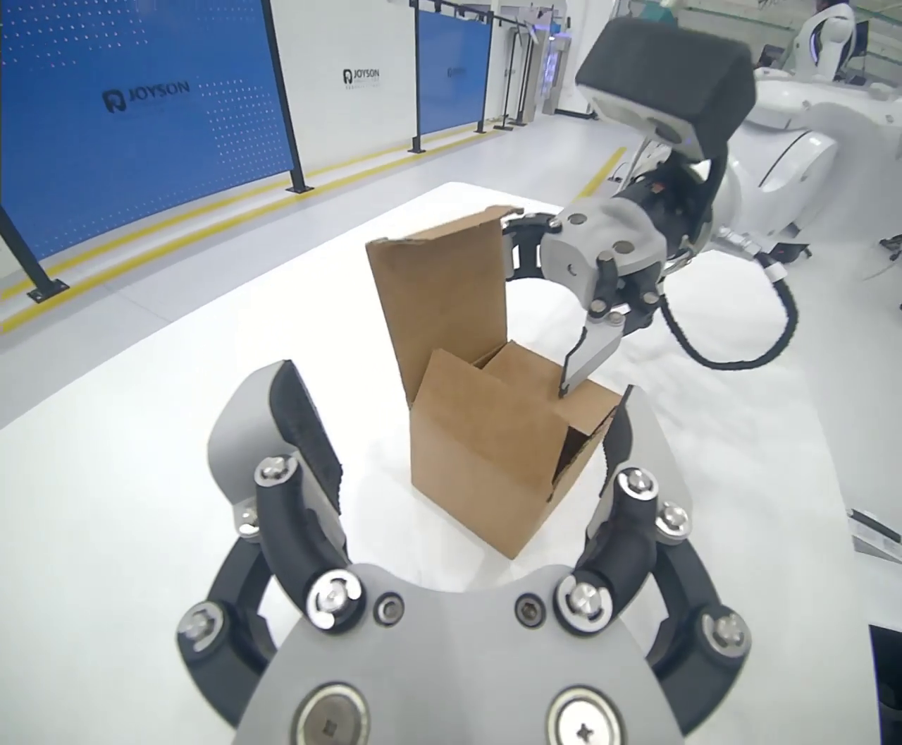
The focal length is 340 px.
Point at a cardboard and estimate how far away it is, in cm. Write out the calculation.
Location: (499, 449)
Edges: (453, 222), (540, 525)
Apparent size = √((540 − 453)² + (525 − 222)²) = 315 px
Real size ≈ 14.9 cm
Distance = focal length × real size ÷ apparent size = 340 × 14.9 ÷ 315 = 16.1 cm
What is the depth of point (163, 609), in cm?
16.5
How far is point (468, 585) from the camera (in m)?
0.188
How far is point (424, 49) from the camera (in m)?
2.591
